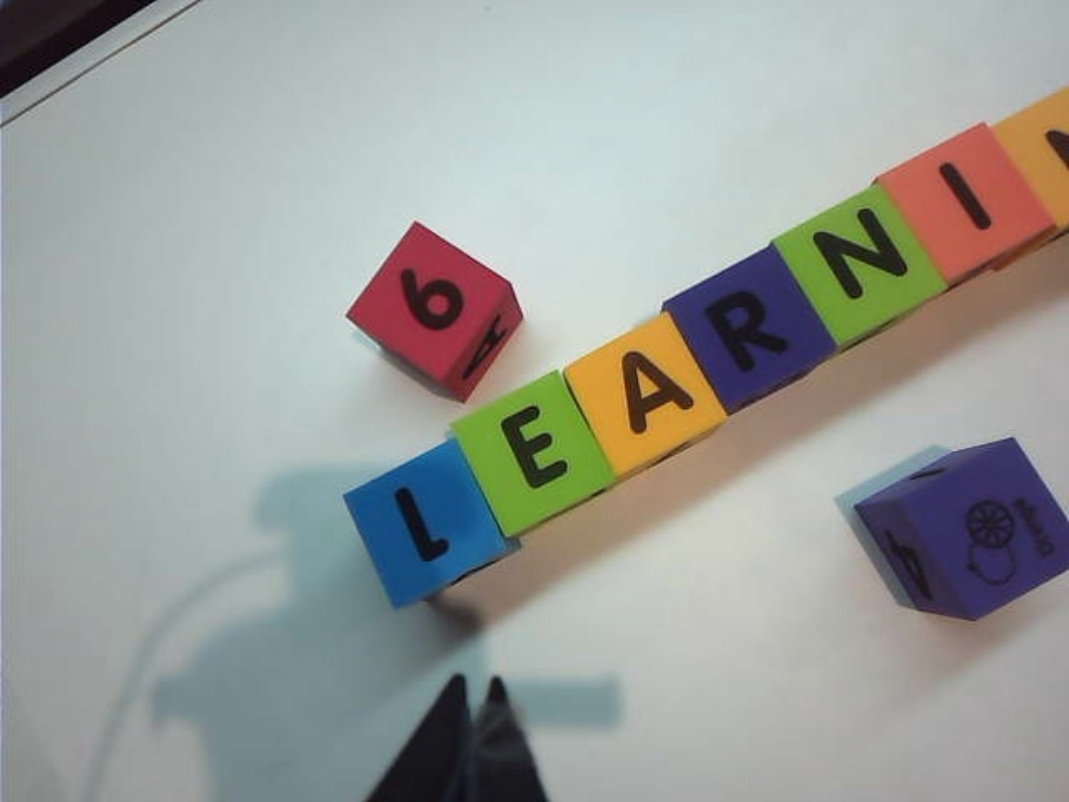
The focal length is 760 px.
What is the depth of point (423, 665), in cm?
33.9
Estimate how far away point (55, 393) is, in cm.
37.5
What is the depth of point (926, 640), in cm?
32.2
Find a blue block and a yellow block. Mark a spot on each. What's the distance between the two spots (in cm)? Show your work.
Blue block: pixel (425, 518), depth ≈ 29.8 cm
Yellow block: pixel (643, 393), depth ≈ 29.8 cm
Difference in the image plane ≈ 9.9 cm
Depth difference = 29.8 - 29.8 = 0.0 cm
Total distance = √(difference in the image plane² + depth difference²) = √(9.9² + 0.0²) = 9.9 cm
